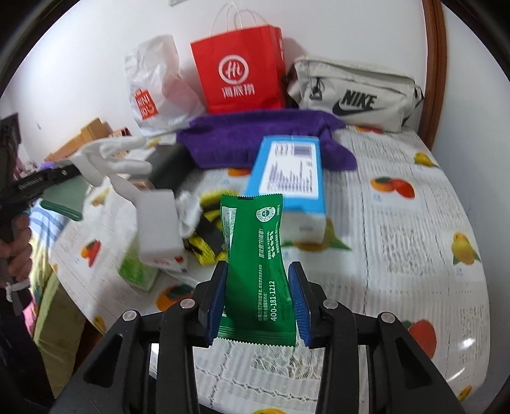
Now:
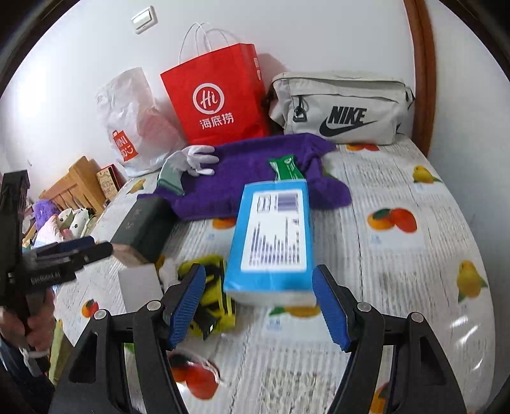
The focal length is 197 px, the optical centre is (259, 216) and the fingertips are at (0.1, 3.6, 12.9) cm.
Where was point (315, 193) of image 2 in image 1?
[326, 153]
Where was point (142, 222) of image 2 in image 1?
[161, 163]
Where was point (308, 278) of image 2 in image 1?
[319, 204]
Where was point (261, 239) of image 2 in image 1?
[278, 172]
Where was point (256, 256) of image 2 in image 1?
[274, 183]
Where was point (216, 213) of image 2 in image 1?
[233, 162]
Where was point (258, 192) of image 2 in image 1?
[276, 141]
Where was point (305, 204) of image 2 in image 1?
[317, 155]
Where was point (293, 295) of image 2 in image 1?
[303, 221]
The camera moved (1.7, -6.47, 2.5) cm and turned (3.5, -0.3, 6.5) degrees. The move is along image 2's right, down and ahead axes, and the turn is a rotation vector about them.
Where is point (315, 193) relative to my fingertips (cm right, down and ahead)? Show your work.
Match in image 1: (326, 153)
Lens distortion: too large to triangulate
Depth by eye ≈ 28.3 cm
Right of the camera ≈ 8.4 cm
Down from the camera ≈ -3.4 cm
From the fingertips = (right, down, depth) - fingertips = (8.4, -3.4, 28.3) - (0.1, 3.6, 12.9) = (8.3, -7.0, 15.4) cm
Between the fingers? no
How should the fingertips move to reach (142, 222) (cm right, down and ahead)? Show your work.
Match in image 1: (161, 163)
Lens distortion: too large to triangulate
Depth by eye ≈ 27.6 cm
Right of the camera ≈ -18.7 cm
Down from the camera ≈ 0.9 cm
From the fingertips = (right, down, depth) - fingertips = (-18.7, 0.9, 27.6) - (0.1, 3.6, 12.9) = (-18.8, -2.7, 14.7) cm
Between the fingers? no
